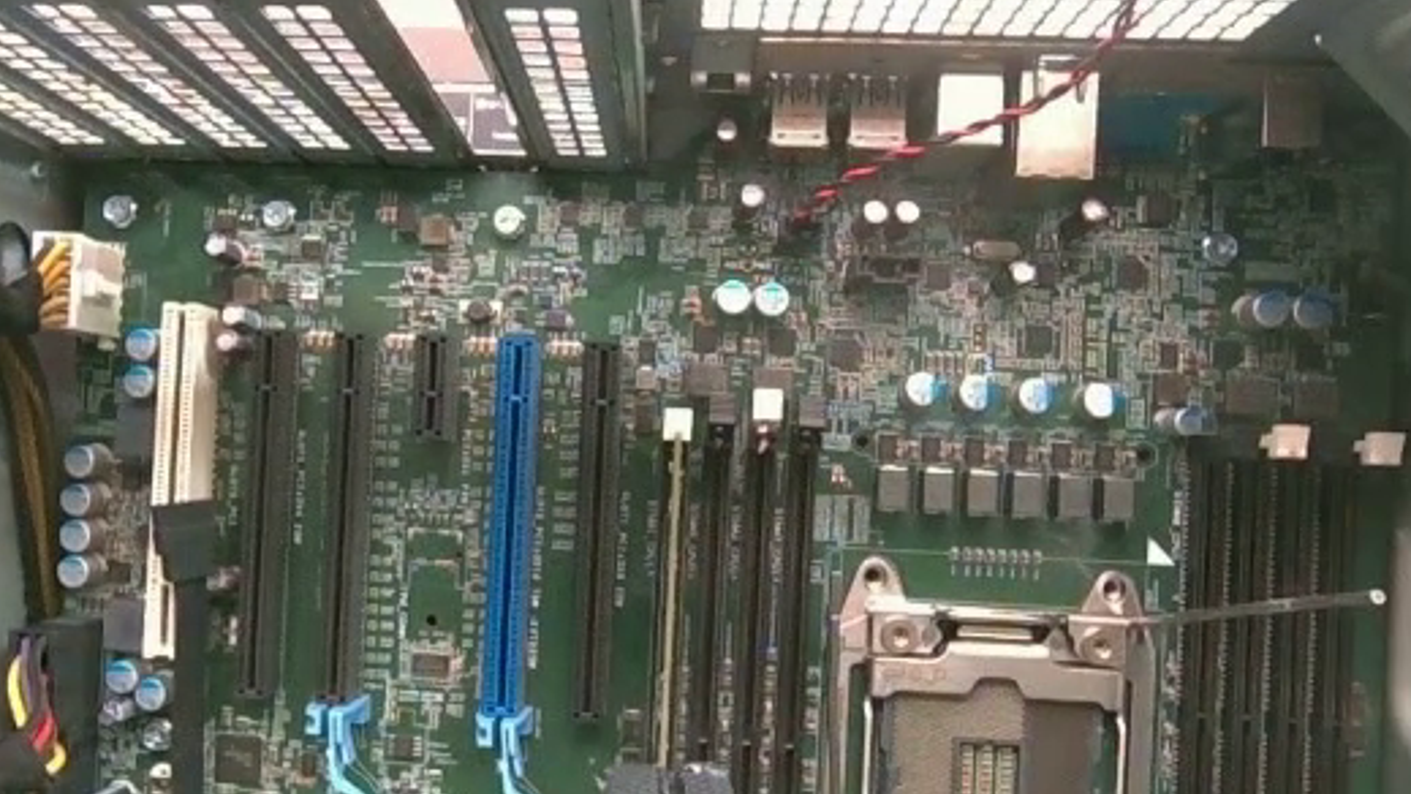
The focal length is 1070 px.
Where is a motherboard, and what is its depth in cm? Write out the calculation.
Pixel: (599, 474)
Edge pixels: (71, 552), (1382, 558)
Size in pixels = sqrt((1382 - 71)^2 + (558 - 552)^2) = 1311 px
Actual size ≈ 31.6 cm
Distance from the camera = focal length * actual size / size in pixels = 1070 * 31.6 / 1311 = 25.8 cm
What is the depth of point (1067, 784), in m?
0.250
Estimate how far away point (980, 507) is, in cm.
25.0
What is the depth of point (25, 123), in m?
0.245
